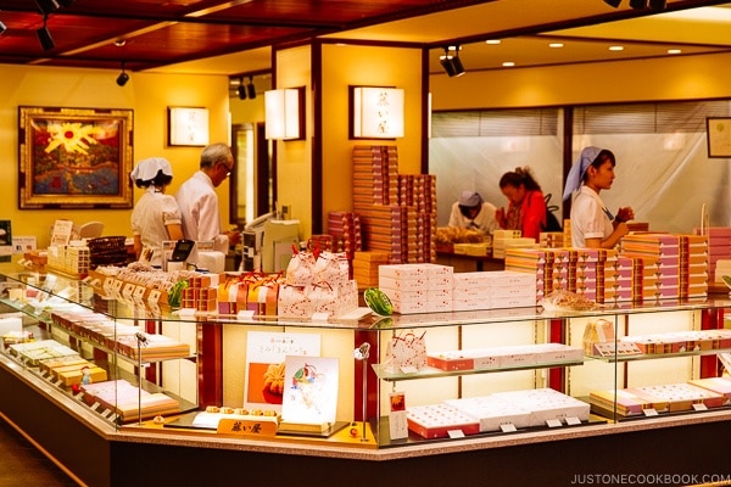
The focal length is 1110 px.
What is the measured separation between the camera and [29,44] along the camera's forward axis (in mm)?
10195

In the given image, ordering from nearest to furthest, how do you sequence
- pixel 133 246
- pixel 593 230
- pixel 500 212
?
pixel 593 230 → pixel 133 246 → pixel 500 212

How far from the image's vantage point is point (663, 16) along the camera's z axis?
9.37m

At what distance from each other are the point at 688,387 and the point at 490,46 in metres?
5.48

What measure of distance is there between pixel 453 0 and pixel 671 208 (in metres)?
5.62

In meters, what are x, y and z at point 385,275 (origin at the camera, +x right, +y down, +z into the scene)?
(0.09, 0.15, 5.24)

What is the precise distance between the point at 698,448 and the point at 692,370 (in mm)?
528

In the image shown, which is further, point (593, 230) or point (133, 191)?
point (133, 191)

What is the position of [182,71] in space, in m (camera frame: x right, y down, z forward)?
(-1.99, -1.87, 12.10)

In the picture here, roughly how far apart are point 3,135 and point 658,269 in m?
7.83

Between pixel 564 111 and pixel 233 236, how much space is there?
409cm

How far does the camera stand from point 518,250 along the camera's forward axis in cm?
573

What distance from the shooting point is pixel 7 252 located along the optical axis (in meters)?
9.19

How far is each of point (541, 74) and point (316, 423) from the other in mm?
8383

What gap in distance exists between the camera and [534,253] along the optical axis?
18.2 ft

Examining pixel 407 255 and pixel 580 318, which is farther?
pixel 407 255

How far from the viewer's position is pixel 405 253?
27.6ft

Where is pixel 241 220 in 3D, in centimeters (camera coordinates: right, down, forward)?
(-161, -29, 1448)

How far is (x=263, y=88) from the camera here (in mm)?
14242

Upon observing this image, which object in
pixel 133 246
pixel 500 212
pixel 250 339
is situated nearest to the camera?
pixel 250 339

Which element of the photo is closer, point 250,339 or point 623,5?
point 250,339

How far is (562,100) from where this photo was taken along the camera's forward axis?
12.4m

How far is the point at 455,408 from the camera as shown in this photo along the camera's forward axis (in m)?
5.15
